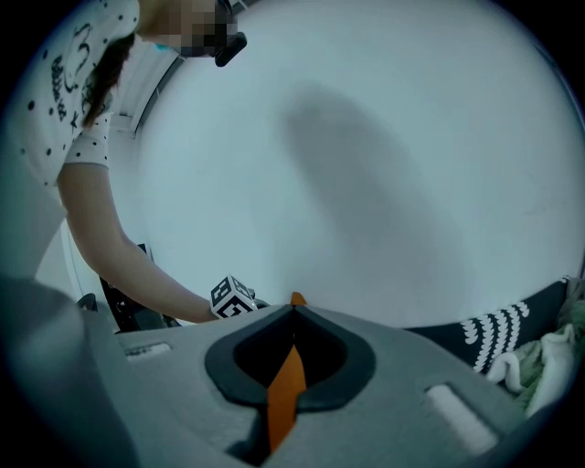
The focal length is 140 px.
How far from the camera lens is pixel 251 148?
1.231 feet

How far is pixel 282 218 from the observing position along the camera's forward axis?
372mm

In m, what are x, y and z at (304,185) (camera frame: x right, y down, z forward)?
(0.025, -0.128, 0.333)

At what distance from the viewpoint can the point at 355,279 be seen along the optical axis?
31.8cm

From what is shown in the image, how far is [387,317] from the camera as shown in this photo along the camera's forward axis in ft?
0.957

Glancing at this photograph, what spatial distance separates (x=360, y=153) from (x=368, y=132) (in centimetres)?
5.8

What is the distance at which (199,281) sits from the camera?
0.616 m

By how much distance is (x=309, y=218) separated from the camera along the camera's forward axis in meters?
0.342

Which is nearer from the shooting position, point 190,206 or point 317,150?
point 317,150

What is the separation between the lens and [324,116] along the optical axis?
0.919ft

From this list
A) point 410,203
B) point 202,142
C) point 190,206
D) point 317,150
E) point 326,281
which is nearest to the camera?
point 410,203

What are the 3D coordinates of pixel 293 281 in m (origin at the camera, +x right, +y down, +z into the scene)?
(-0.002, 0.130, 0.388)

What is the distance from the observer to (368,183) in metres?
0.274

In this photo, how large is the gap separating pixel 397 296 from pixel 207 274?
0.724 m

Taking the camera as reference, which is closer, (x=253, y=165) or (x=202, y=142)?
(x=253, y=165)

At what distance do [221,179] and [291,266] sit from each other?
1.270 ft
